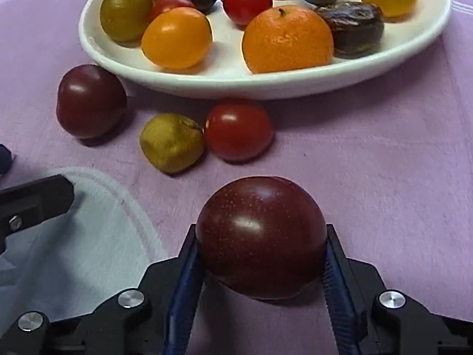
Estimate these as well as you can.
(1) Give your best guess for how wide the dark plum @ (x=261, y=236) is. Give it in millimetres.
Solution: approximately 40 millimetres
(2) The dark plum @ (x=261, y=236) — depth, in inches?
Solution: approximately 4 inches
